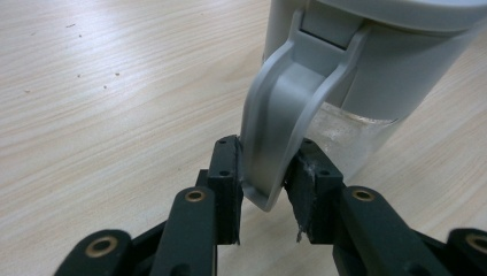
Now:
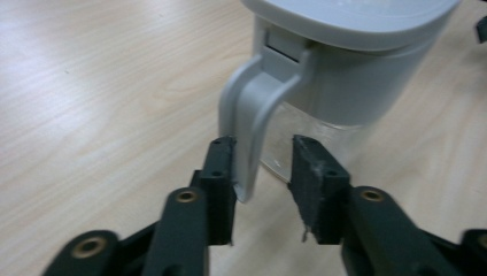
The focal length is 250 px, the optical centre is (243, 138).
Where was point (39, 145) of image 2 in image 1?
[187, 70]
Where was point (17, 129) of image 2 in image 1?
[166, 56]
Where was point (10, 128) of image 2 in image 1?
[160, 54]
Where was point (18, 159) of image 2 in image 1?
[172, 78]
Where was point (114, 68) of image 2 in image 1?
[239, 19]
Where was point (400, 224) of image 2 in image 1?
on the gripper
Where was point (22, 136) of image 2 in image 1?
[171, 61]
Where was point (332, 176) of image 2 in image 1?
on the gripper
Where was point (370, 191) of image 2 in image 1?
on the gripper
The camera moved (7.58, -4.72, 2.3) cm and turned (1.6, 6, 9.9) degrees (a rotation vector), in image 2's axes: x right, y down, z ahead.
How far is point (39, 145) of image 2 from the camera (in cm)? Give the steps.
Same point in image 1: (187, 70)
Lens distortion: small
Corrected for the turn = (187, 70) rotated by (-1.6, -6, -9.9) degrees = (149, 89)
Disparity in x = 149 - 39 = 110 px
Pixels from centre = 149 - 243 = -94 px
Depth = (focal length * move right - pixels from centre * move ahead) / disparity = (250 * 7.58 - (-94) * 2.3) / 110 = (1895 - (-216.2)) / 110 = 2111.2 / 110 = 19.2 cm
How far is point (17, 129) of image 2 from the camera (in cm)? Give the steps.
Same point in image 1: (166, 56)
Lens distortion: small
Corrected for the turn = (166, 56) rotated by (-1.6, -6, -9.9) degrees = (124, 78)
Disparity in x = 124 - 17 = 107 px
Pixels from centre = 124 - 243 = -119 px
Depth = (focal length * move right - pixels from centre * move ahead) / disparity = (250 * 7.58 - (-119) * 2.3) / 107 = (1895 - (-273.7)) / 107 = 2168.7 / 107 = 20.3 cm
